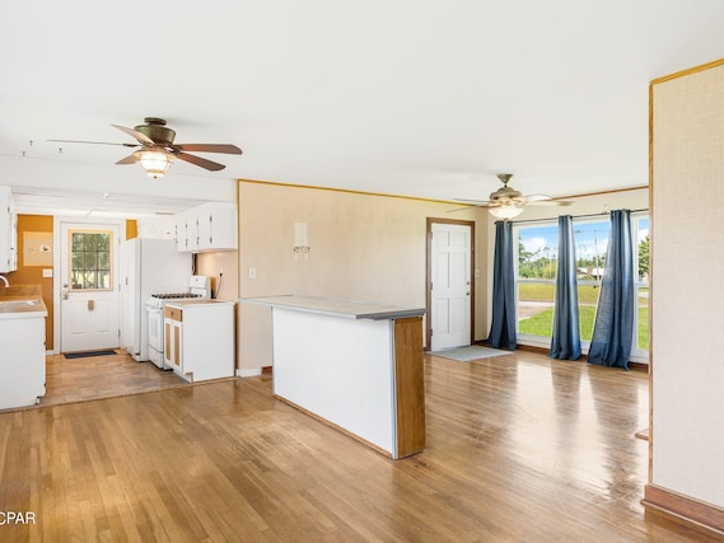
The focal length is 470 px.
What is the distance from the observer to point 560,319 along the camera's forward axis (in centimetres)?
678

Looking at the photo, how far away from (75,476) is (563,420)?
366cm

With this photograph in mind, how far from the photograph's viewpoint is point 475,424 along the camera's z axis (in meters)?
3.87

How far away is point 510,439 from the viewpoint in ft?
11.6

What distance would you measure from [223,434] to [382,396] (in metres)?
1.32

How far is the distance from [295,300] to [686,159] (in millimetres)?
2988

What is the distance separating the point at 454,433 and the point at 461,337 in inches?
164

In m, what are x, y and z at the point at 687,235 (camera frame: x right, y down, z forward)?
(1.70, -0.19, 2.50)

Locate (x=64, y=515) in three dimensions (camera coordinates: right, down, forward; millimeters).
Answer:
(-1549, 1270, 2405)

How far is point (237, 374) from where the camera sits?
17.7 feet

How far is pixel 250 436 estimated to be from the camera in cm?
354

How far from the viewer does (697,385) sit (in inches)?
96.4

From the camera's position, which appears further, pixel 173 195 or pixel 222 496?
pixel 173 195

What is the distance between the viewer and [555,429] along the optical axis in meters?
3.79

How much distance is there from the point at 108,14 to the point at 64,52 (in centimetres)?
51

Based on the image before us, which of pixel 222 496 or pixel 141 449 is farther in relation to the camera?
pixel 141 449

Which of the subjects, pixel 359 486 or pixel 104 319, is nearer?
pixel 359 486

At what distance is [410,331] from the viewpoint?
127 inches

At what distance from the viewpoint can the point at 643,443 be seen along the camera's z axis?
3.49m

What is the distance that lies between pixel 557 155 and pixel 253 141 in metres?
2.82

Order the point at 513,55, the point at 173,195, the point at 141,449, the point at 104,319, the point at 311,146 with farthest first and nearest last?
the point at 104,319, the point at 173,195, the point at 311,146, the point at 141,449, the point at 513,55

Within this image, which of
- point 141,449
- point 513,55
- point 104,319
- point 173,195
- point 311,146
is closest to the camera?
point 513,55

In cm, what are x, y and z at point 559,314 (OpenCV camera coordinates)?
(283, 62, 681)
